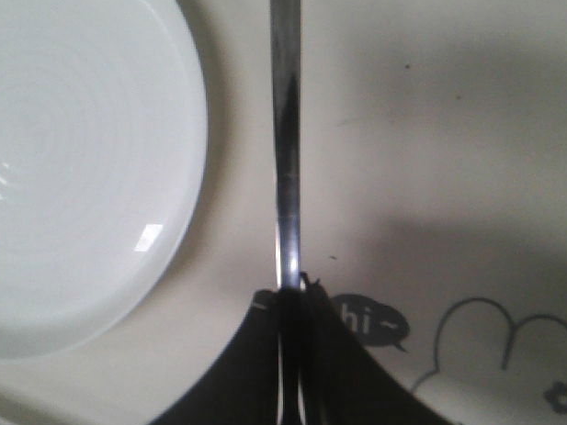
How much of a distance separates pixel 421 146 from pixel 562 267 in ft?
0.214

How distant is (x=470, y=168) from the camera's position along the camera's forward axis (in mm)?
168

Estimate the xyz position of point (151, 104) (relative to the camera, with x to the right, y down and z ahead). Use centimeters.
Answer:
(-5.5, -4.5, 18.7)

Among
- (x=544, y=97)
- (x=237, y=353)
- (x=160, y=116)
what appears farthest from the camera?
(x=160, y=116)

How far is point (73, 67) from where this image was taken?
19.8 cm

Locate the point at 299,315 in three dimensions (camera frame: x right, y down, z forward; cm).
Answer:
(0.3, 2.3, 10.1)

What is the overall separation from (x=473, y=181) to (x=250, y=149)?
3.37 inches

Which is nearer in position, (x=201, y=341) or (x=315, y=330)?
(x=315, y=330)

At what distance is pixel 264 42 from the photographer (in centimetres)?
17.8

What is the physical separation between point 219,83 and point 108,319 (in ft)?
0.345

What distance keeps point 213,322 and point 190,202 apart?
0.173ft

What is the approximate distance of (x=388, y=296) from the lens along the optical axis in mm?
174

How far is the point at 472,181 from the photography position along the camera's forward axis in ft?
0.552

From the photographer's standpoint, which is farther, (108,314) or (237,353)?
(108,314)

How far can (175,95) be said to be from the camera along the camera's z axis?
0.176 m

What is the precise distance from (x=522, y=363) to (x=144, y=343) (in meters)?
0.146

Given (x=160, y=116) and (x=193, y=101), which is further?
(x=160, y=116)

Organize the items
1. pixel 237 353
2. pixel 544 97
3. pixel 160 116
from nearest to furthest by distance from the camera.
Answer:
pixel 237 353
pixel 544 97
pixel 160 116

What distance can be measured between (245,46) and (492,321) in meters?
0.140

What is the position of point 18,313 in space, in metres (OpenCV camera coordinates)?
(-0.118, 0.045, 0.205)

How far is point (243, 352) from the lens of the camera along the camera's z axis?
84 millimetres

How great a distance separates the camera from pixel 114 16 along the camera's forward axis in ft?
0.624

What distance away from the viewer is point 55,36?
199 millimetres
